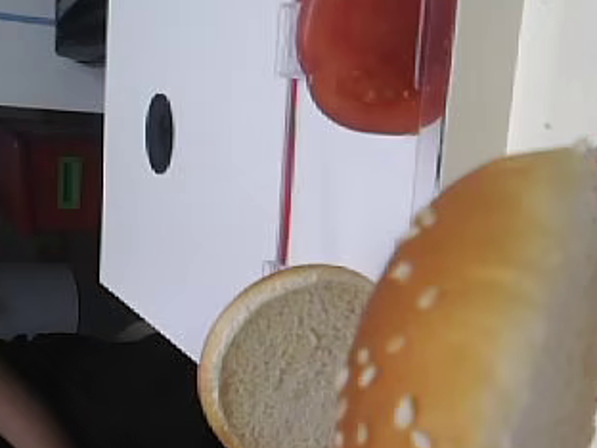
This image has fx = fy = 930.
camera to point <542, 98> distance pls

13.1 in

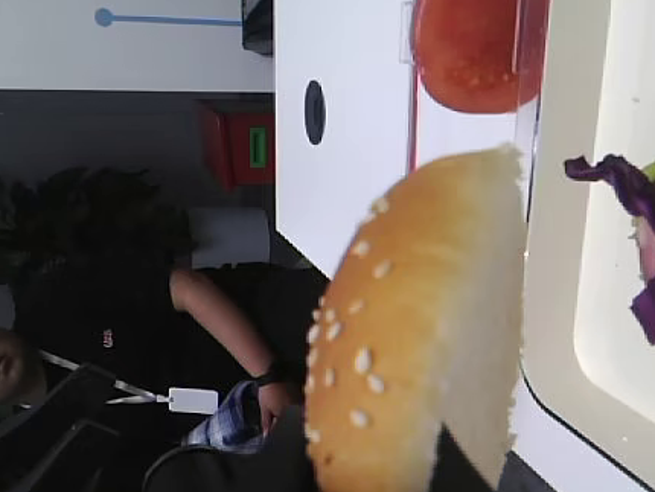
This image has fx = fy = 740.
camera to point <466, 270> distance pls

3.7 in

